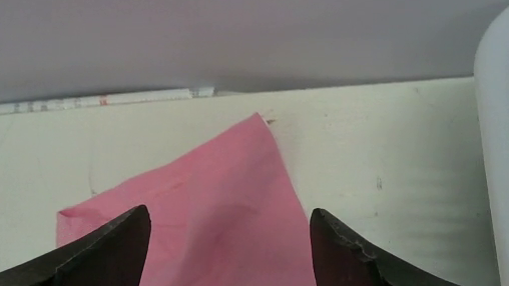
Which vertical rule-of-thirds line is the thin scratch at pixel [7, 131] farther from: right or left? right
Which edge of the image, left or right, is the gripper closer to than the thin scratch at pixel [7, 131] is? right
